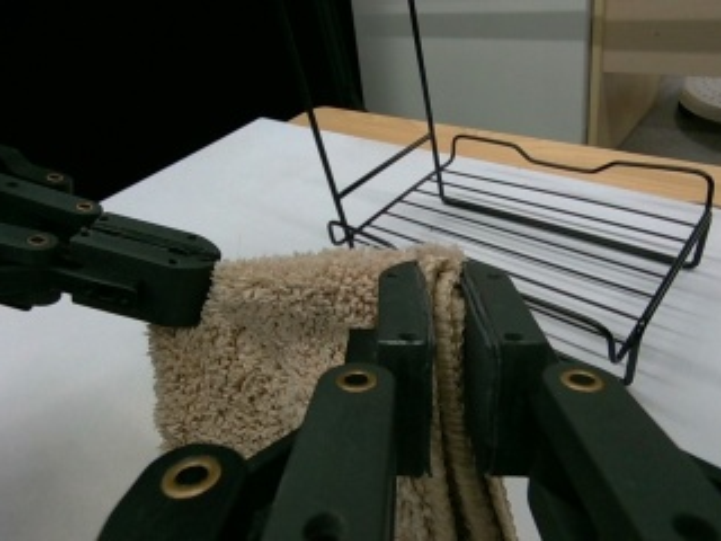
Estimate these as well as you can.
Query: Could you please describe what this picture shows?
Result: Two dark robotic grippers are at a piece of fluffy beige cloth above a white-covered table, with a black wire rack behind it.
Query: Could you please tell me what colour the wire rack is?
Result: Black.
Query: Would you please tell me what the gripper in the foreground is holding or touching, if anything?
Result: It is gripping a fluffy beige cloth.
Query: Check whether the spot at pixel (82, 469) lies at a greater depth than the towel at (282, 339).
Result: yes
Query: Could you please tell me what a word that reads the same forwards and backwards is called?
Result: Such a word is called a palindrome.
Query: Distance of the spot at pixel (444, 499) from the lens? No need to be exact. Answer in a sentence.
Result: From the look of it, the spot at pixel (444, 499) is 8 cm from the camera.
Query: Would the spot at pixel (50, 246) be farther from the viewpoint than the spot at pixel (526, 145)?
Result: no
